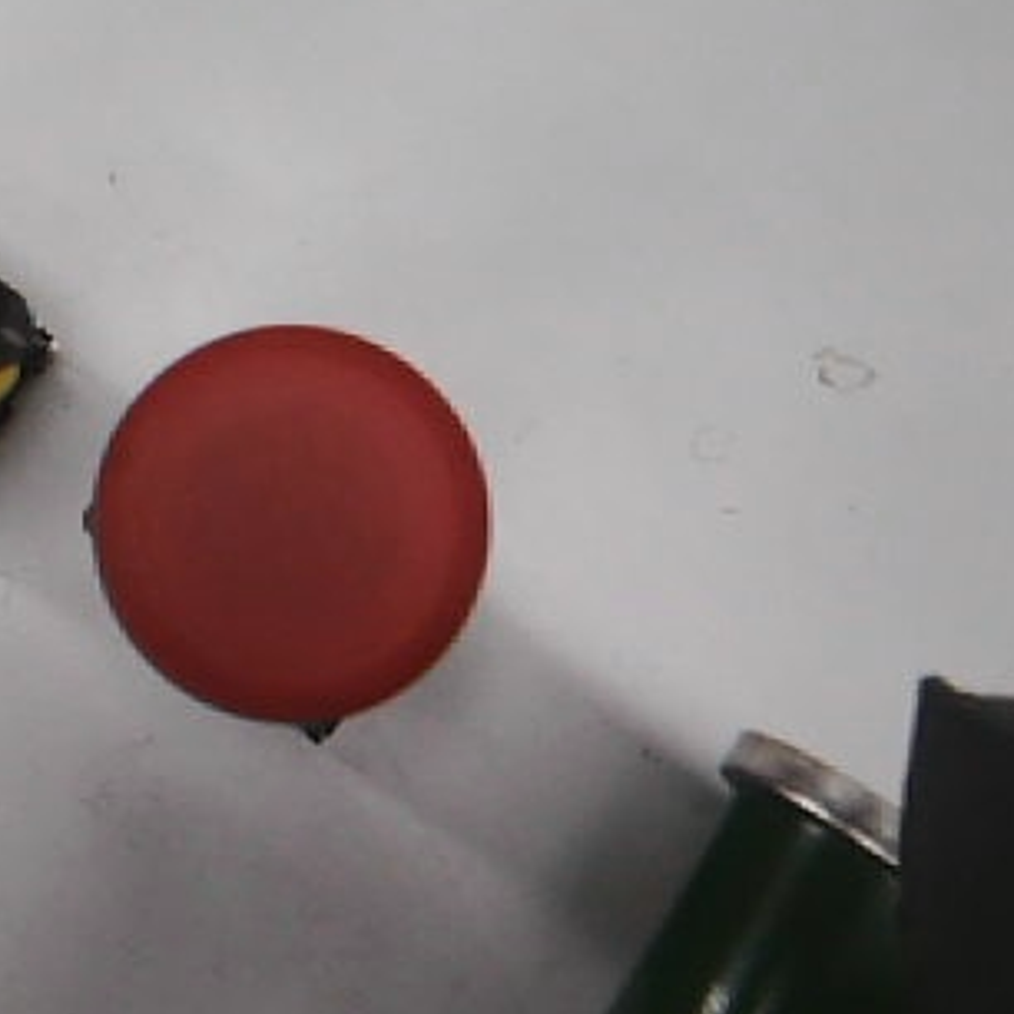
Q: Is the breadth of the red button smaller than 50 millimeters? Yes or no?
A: Yes.
